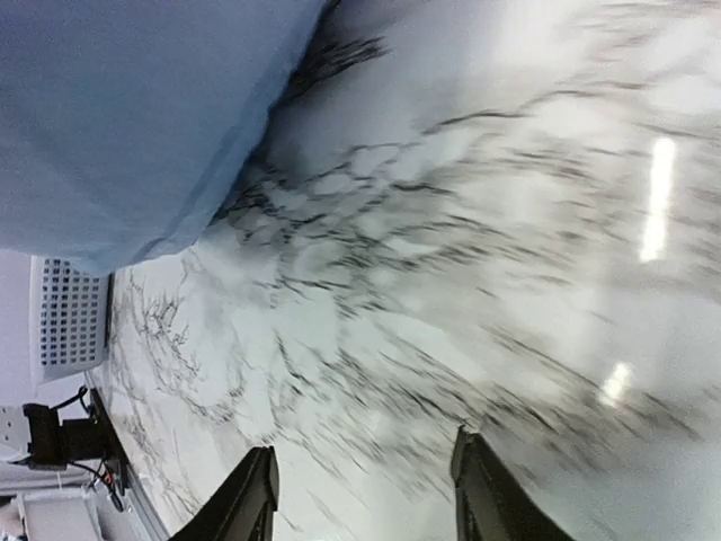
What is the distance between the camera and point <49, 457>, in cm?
34.2 centimetres.
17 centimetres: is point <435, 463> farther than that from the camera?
Nope.
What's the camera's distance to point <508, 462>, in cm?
9.8 centimetres.
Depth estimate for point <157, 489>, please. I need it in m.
0.299 metres.
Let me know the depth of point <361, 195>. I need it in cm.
14.7 centimetres.
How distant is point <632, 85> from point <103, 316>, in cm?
54.2 centimetres.
